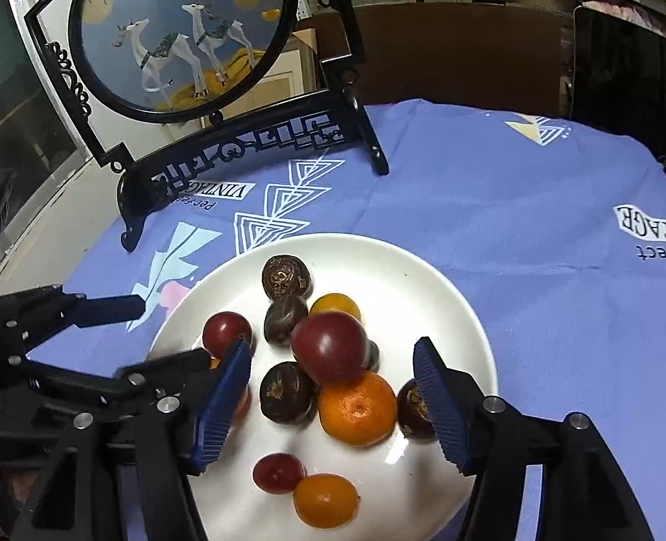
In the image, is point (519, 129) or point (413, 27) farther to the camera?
point (413, 27)

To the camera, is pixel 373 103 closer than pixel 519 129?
No

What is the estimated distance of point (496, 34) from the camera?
0.632 metres

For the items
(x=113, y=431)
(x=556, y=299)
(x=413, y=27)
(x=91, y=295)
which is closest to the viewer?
(x=113, y=431)

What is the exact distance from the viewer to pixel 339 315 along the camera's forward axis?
0.162 m

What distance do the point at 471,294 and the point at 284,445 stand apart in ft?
0.584

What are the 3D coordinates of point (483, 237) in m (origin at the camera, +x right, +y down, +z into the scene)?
(0.136, -0.030, 0.260)

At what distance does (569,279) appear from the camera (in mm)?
205

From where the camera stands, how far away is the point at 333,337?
153mm

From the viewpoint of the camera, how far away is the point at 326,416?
164 millimetres

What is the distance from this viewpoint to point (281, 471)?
0.501ft

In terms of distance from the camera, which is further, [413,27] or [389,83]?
[389,83]

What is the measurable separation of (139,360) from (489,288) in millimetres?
332

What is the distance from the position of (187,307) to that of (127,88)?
0.307m

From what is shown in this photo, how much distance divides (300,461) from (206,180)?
0.393 meters

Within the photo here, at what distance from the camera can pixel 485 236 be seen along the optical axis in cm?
26.0

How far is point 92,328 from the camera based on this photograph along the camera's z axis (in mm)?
310

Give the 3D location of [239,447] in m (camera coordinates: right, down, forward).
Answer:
(-0.066, 0.125, 0.190)

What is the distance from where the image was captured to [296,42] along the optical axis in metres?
0.886

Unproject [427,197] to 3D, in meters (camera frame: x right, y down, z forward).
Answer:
(0.099, -0.075, 0.312)

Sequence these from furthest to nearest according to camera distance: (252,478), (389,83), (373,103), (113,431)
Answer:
1. (373,103)
2. (389,83)
3. (252,478)
4. (113,431)

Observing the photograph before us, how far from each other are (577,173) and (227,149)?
45.5 cm

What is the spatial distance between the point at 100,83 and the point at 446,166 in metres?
0.466
